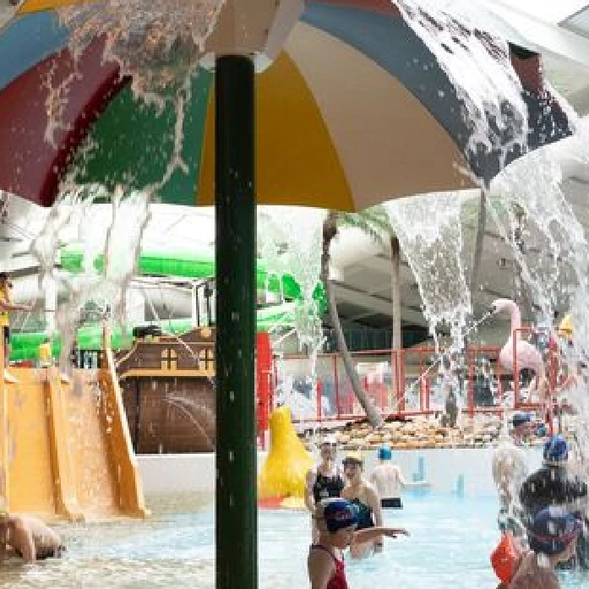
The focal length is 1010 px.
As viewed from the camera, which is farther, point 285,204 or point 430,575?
point 430,575

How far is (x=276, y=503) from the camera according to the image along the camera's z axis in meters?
12.0

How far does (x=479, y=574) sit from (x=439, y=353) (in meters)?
18.6

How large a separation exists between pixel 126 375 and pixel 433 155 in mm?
11334

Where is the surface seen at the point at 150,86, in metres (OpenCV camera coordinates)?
(-0.58, -0.83, 4.14)

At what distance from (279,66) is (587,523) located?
16.2ft

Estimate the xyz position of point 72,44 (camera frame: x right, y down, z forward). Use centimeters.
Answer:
(-82, -92, 380)

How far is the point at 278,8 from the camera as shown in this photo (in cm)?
387

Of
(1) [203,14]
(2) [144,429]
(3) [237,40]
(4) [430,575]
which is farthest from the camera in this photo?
(2) [144,429]

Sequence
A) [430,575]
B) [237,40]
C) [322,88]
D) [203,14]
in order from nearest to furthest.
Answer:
[203,14] < [237,40] < [322,88] < [430,575]

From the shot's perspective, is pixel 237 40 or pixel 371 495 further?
pixel 371 495

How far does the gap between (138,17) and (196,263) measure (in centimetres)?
1765

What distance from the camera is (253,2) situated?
3805 millimetres

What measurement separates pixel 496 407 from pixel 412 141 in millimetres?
11458

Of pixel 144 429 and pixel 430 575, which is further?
pixel 144 429

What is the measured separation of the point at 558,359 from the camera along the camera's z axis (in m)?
14.3

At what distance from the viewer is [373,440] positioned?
703 inches

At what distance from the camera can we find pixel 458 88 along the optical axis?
3747 millimetres

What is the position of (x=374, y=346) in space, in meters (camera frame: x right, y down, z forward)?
(3.29, 2.15, 41.43)

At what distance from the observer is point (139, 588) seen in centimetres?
662

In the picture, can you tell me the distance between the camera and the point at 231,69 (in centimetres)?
407

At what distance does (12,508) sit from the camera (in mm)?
10914

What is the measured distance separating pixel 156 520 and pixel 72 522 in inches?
38.3
